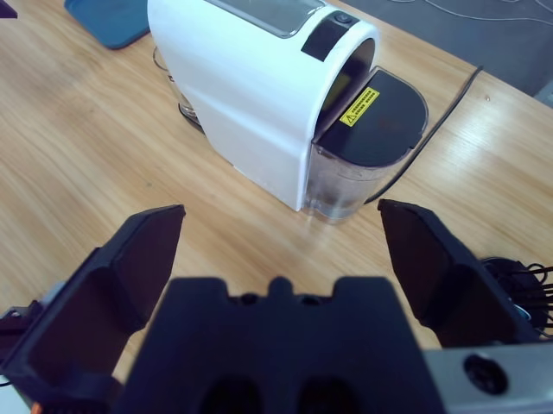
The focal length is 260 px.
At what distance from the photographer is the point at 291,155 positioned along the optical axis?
24.1 centimetres

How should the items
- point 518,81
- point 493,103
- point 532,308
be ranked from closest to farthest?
point 532,308
point 493,103
point 518,81

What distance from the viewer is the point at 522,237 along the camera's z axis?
0.352 meters

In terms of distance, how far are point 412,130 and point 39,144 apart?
0.558 m

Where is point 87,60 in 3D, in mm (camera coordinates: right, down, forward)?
(-372, -302, 478)

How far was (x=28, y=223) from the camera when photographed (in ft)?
1.225

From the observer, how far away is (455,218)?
363 mm

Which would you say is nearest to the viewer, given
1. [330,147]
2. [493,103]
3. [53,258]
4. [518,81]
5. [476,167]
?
[330,147]

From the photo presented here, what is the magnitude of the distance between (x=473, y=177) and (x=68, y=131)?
65.3 centimetres

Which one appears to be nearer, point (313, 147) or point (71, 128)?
point (313, 147)

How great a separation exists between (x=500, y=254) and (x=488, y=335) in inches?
14.70

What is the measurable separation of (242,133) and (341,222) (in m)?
0.179

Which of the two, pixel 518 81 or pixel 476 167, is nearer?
pixel 476 167

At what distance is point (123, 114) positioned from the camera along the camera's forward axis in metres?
0.435

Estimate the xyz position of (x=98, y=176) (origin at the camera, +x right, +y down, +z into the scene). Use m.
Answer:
(-0.287, -0.066, 0.397)

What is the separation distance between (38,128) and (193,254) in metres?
0.368

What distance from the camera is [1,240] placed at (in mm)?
365

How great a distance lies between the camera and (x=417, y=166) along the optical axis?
15.38 inches

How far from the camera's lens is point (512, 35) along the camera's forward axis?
4.995 feet

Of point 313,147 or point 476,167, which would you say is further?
point 476,167

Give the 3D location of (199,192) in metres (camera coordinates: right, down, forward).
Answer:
(-0.126, -0.039, 0.384)

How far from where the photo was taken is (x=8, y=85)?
46.6cm

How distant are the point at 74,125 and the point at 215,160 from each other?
259 mm
